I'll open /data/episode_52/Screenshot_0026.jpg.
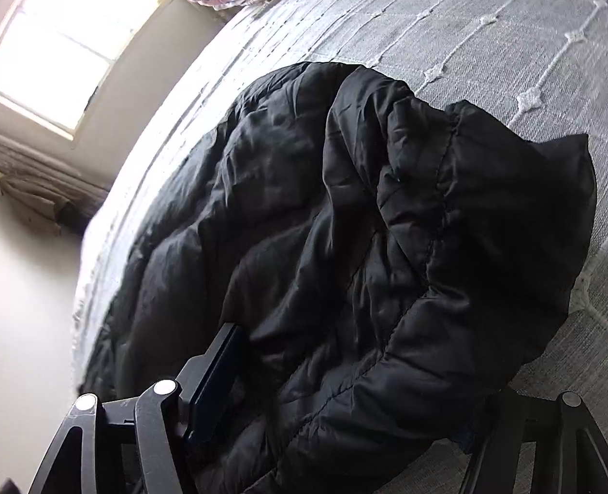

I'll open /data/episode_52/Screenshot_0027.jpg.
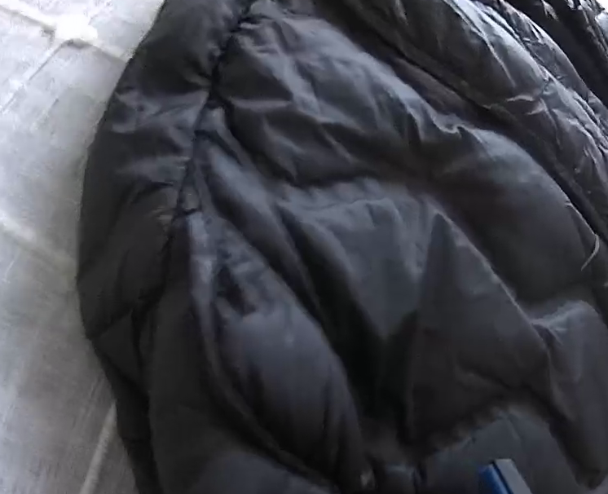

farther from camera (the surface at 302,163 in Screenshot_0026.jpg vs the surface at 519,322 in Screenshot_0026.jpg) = the surface at 302,163 in Screenshot_0026.jpg
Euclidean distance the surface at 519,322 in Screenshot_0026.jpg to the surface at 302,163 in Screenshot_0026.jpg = 4.1 inches
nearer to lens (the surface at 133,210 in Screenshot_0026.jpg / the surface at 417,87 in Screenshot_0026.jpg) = the surface at 417,87 in Screenshot_0026.jpg
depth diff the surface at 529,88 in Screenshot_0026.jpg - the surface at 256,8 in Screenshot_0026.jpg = -24.0 inches
